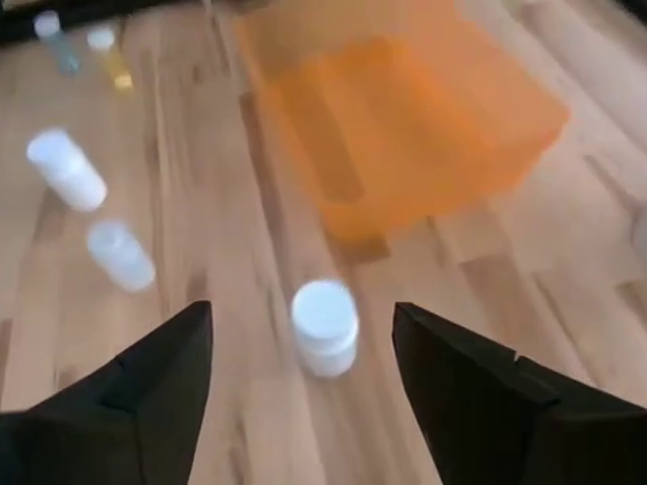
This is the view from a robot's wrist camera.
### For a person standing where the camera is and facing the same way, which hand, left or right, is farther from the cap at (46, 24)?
right

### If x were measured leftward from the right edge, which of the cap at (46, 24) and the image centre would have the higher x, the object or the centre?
the object

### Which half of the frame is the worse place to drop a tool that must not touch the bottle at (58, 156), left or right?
left

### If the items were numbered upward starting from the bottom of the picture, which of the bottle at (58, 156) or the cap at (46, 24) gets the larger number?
the cap

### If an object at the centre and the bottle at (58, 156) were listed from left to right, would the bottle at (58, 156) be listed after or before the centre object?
before

